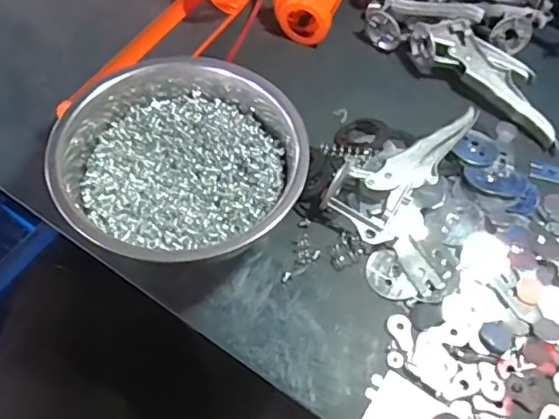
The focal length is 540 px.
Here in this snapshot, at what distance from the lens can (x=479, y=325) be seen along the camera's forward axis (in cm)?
40.0

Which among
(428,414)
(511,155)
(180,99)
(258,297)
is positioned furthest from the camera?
(511,155)

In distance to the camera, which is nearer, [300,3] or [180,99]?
[180,99]

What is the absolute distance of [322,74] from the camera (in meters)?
0.555

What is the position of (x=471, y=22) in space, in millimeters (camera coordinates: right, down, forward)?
(195, -191, 551)

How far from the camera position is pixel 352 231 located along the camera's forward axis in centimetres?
44.8

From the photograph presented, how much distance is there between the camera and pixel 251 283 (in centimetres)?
42.3

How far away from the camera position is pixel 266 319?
40.6cm

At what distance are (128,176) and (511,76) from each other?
37.7 centimetres

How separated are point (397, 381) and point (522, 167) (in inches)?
9.41

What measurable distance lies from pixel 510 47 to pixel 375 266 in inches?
12.29

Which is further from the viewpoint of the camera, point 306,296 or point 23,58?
point 23,58

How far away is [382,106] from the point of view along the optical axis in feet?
1.746

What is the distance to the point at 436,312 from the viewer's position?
41.2 cm

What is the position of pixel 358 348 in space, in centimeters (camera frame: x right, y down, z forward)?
(5.9, 10.3, 40.1)

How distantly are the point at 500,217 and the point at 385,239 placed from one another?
103mm

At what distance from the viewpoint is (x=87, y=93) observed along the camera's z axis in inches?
16.33

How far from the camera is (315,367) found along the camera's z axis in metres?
0.391

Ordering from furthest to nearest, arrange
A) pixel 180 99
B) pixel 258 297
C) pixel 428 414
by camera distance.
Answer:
1. pixel 180 99
2. pixel 258 297
3. pixel 428 414

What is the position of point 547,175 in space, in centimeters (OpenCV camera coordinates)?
(24.6, -3.1, 49.5)

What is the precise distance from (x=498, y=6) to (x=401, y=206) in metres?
0.261

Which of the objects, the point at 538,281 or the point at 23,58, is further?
the point at 23,58

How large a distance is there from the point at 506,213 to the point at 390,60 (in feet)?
0.690
